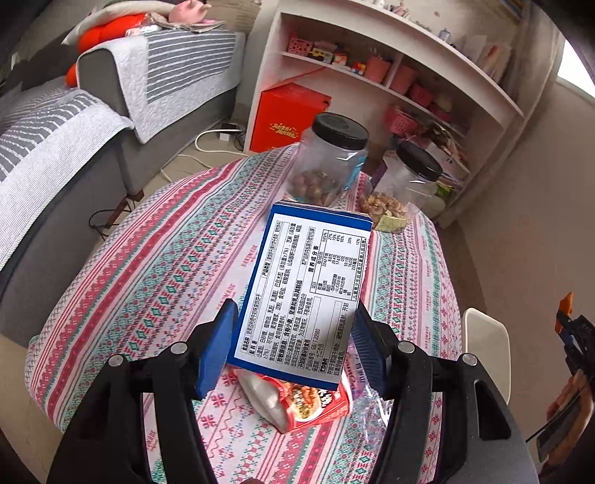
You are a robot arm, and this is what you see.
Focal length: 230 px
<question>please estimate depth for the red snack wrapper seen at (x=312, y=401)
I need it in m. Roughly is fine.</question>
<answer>0.18 m</answer>
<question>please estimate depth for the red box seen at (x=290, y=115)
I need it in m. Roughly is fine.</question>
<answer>0.80 m</answer>
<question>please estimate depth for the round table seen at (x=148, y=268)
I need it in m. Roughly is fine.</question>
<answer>0.26 m</answer>
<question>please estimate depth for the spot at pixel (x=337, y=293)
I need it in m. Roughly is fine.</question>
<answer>0.11 m</answer>
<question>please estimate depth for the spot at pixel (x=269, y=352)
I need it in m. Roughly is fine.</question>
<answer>0.10 m</answer>
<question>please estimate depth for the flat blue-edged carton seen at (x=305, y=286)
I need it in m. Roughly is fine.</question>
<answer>0.11 m</answer>
